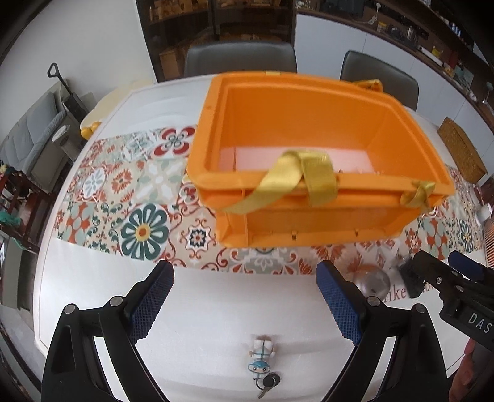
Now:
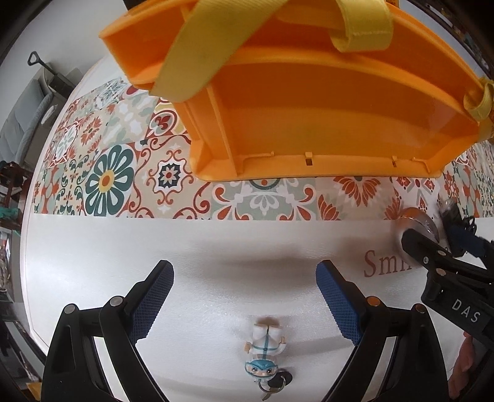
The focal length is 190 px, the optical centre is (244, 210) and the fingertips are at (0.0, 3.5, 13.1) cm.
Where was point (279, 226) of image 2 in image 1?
[273, 277]
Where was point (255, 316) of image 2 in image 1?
[255, 334]
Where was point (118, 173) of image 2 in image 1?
[154, 228]
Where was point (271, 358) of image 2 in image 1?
[266, 361]
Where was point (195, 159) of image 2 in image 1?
[220, 231]
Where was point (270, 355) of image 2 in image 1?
[265, 358]
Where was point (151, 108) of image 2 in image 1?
[179, 176]
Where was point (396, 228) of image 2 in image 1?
[354, 278]
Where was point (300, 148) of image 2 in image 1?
[289, 229]
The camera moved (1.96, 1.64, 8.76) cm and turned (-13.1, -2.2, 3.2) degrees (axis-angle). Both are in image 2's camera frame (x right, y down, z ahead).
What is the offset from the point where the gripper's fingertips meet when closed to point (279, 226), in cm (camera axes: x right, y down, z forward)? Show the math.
Same point in image 1: (273, 277)
Lens distortion: small
Without the rotation = (273, 277) rotated by (13.1, 2.2, -3.2) degrees = (281, 230)
Parallax in y = 230 - 226 = 4 px, too small to triangulate
Depth: about 15.3 cm
Right of the camera = (x - centre x) * depth / focal length = (279 - 244) * 15.3 / 190 = 2.8 cm
Down from the camera = (y - centre y) * depth / focal length = (226 - 210) * 15.3 / 190 = 1.3 cm
From the fingertips = (right, down, depth) - fingertips = (2.8, 1.3, 15.3) - (0.0, 3.5, 13.1) = (2.8, -2.2, 2.2) cm
Would closing now pinch that exact spot? no
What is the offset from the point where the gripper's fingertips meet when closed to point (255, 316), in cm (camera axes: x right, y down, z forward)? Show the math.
Same point in image 1: (255, 334)
Lens distortion: too large to triangulate
Depth: about 13.6 cm
Right of the camera: about 0.8 cm
Down from the camera: about 8.6 cm
From the fingertips = (right, down, depth) - fingertips = (0.8, 8.6, 13.6) - (0.0, 3.5, 13.1) = (0.8, 5.1, 0.5) cm
Would closing now pinch that exact spot? no
